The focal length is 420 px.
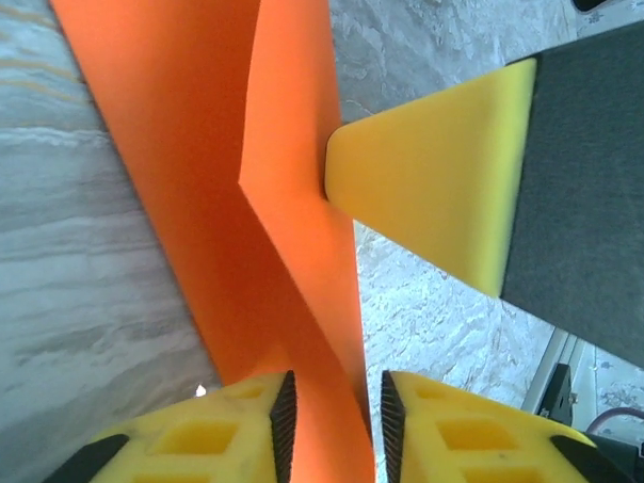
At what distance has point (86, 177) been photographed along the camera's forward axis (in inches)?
3.06

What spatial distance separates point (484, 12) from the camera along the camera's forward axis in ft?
0.756

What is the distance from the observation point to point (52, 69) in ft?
0.240

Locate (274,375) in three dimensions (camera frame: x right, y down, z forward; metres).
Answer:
(-0.010, 0.027, 0.085)

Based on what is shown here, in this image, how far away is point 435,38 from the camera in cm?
18.4

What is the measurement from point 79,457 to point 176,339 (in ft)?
0.118

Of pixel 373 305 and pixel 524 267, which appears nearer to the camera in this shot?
pixel 524 267

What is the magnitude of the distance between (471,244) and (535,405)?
337mm

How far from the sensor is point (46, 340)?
2.89 inches

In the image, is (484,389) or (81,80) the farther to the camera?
(484,389)

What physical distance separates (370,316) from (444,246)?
0.289 ft

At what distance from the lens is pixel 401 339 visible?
0.168 meters

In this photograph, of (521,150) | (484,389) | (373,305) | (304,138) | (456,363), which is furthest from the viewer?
(484,389)

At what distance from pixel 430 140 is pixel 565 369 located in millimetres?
419

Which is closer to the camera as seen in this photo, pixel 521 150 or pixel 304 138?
pixel 521 150

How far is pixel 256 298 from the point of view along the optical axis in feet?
0.290

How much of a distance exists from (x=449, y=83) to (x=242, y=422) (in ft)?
0.596

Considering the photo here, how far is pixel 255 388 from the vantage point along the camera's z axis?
0.080 meters

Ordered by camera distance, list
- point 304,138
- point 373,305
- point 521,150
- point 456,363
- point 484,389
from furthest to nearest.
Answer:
point 484,389, point 456,363, point 373,305, point 304,138, point 521,150

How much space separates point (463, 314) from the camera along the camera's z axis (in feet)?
0.706

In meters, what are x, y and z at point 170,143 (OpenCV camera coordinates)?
(-0.029, -0.019, 0.080)

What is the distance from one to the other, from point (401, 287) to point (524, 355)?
197 millimetres

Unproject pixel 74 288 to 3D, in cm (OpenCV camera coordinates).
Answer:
(-4.5, 0.9, 7.7)
